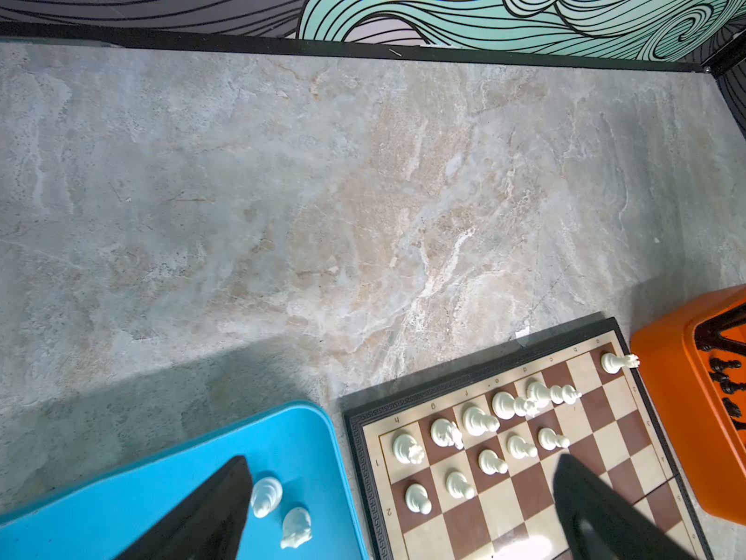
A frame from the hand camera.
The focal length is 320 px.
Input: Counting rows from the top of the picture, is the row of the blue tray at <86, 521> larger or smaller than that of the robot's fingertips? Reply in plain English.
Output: The row number is larger for the blue tray at <86, 521>.
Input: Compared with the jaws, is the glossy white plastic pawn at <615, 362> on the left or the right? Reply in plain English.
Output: With respect to the fingers, the glossy white plastic pawn at <615, 362> is located on the right.
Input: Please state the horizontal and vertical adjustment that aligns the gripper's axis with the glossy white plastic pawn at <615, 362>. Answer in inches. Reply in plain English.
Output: To line the gripper up with the glossy white plastic pawn at <615, 362> in its own frame, it should move 8.0 in to the right and 4.1 in down.
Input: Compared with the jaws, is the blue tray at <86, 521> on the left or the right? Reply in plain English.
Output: With respect to the fingers, the blue tray at <86, 521> is located on the left.
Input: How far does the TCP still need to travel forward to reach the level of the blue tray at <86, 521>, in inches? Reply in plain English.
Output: The along-axis distance from the fingertips to the blue tray at <86, 521> works out to 1.9 in.
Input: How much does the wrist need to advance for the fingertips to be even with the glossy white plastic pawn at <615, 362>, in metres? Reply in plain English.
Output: Ignoring sideways offset, the glossy white plastic pawn at <615, 362> is ahead of the fingertips along the gripper's axis by 0.172 m.
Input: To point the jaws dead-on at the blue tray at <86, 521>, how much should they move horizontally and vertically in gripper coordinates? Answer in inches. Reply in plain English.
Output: The in-plane displacement from the gripper axis to the blue tray at <86, 521> amounts to 7.2 in to the left and 4.3 in down.
